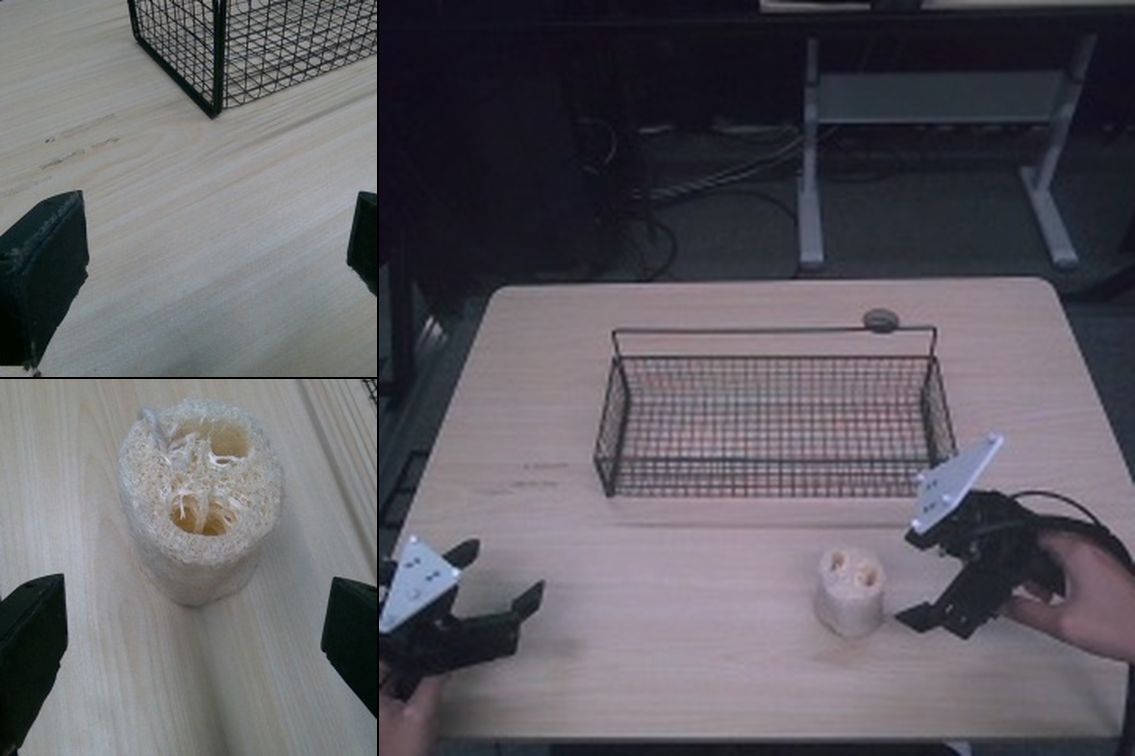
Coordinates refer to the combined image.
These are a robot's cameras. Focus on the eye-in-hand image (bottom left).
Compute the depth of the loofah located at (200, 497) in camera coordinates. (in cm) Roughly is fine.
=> 12 centimeters
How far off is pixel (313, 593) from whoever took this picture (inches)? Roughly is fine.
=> 7 inches
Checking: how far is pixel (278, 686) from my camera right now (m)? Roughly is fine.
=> 0.18 meters
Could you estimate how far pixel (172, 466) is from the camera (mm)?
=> 116 millimeters
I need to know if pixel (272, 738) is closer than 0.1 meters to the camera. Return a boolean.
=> False
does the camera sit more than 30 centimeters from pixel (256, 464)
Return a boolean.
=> False
